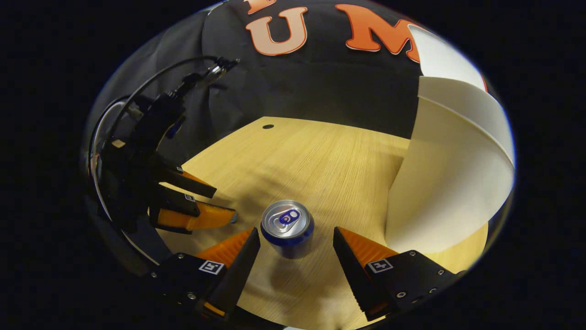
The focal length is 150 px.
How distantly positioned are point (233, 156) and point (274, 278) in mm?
406

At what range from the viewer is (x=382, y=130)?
0.49 meters

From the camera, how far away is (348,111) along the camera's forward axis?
1.645 feet

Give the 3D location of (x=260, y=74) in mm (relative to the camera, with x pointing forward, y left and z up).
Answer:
(527, 155, 489)

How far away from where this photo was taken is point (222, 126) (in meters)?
0.65

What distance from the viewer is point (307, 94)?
523mm

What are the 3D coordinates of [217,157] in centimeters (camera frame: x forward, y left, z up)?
(45.2, 26.1, 4.4)

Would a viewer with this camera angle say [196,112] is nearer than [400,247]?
No

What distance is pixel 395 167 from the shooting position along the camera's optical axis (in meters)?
0.34

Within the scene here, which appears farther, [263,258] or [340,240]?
[263,258]

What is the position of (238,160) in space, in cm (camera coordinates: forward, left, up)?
(43.0, 17.1, 3.0)

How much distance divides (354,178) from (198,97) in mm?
715

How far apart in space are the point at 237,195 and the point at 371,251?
29.8 centimetres

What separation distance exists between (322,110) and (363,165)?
336mm

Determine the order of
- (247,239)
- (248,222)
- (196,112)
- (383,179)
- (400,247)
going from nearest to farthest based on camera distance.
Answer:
1. (247,239)
2. (400,247)
3. (248,222)
4. (383,179)
5. (196,112)

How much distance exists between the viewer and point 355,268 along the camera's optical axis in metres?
0.08

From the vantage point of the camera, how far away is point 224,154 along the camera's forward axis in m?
0.46

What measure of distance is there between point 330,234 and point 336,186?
0.13 meters

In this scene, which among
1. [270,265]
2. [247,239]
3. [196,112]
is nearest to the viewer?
[247,239]

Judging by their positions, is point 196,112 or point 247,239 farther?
point 196,112

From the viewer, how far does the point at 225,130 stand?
2.178 feet

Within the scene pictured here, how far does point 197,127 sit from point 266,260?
670 mm

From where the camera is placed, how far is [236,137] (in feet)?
1.83
